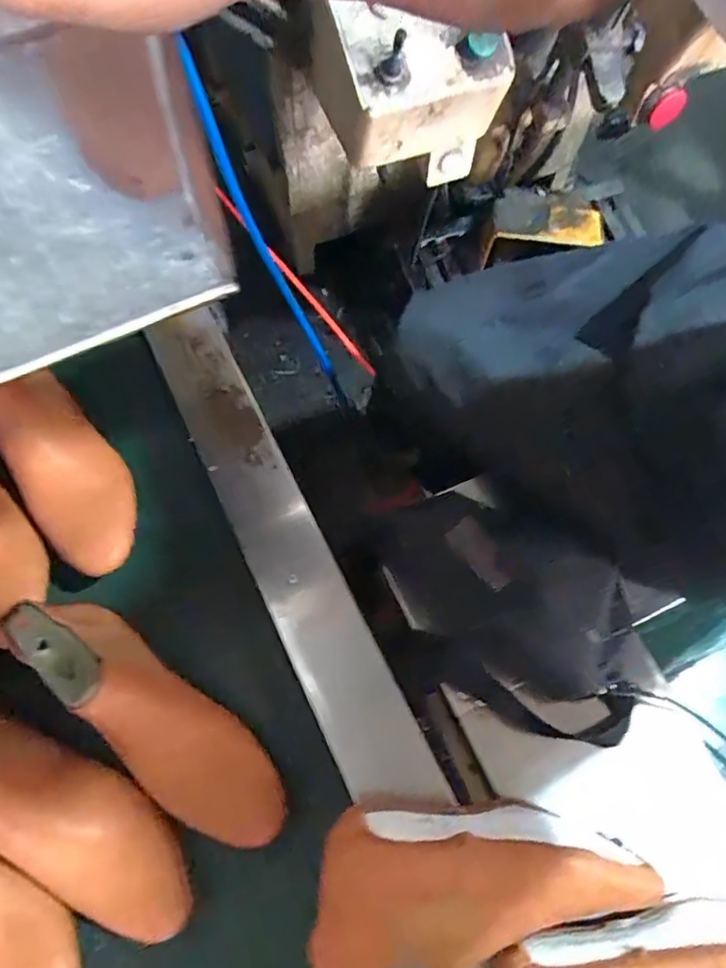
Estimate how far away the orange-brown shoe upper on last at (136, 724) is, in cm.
53.2
